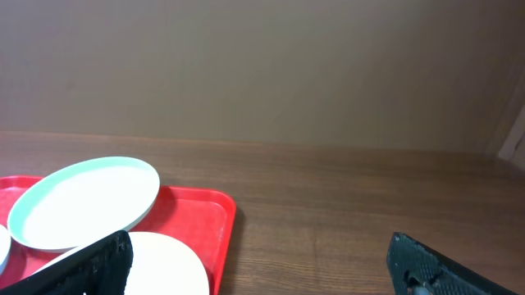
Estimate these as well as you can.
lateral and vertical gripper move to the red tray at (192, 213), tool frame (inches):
4.0 left / 7.1 down
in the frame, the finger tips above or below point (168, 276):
above
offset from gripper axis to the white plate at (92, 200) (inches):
10.0 left / 6.6 down
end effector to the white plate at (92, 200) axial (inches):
10.0
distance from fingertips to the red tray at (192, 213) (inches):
12.6
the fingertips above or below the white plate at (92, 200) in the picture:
below
